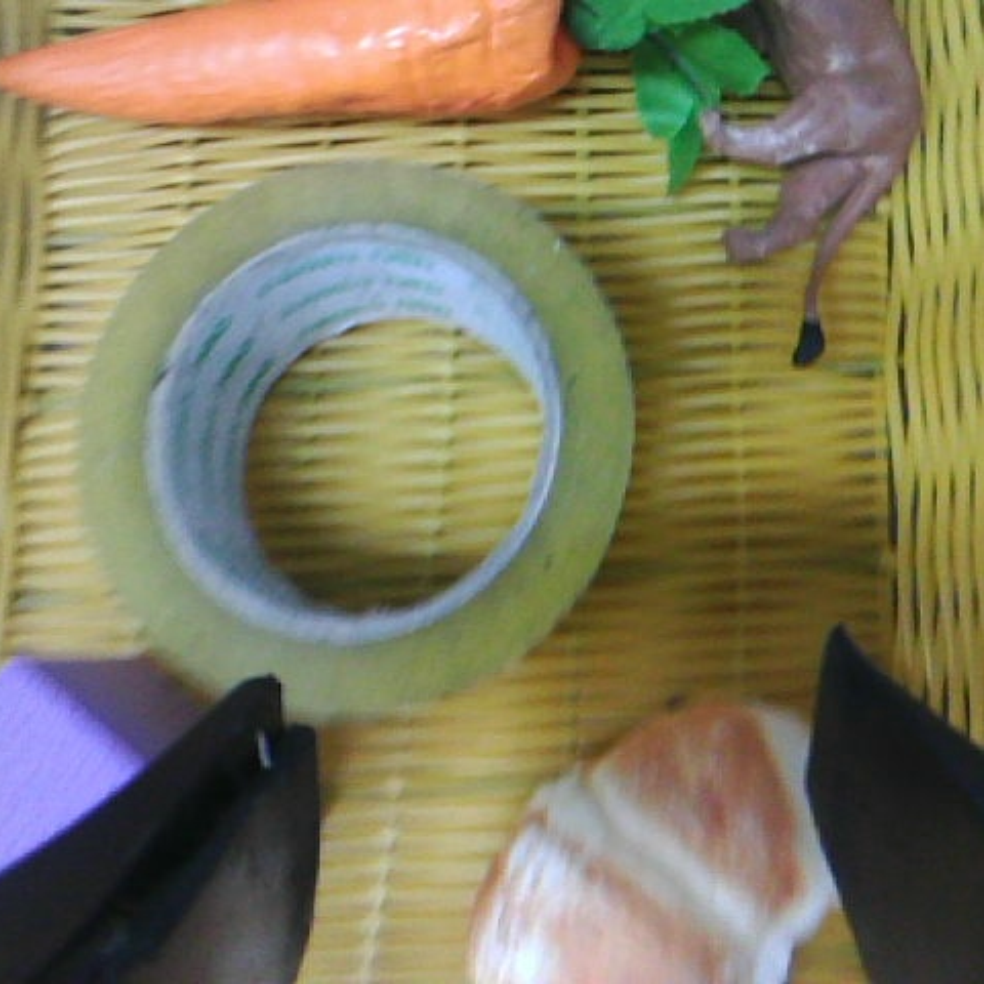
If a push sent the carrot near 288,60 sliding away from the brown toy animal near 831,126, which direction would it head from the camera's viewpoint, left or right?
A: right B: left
B

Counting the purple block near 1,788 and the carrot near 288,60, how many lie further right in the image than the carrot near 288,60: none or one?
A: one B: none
B

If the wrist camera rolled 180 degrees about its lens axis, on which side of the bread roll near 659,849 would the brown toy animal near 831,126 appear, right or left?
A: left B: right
A

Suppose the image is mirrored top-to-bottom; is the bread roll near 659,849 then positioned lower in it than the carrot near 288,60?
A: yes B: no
B

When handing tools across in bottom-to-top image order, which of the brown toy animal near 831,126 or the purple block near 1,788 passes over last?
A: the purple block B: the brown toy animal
B

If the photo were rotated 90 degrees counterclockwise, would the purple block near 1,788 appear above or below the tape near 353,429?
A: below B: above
A

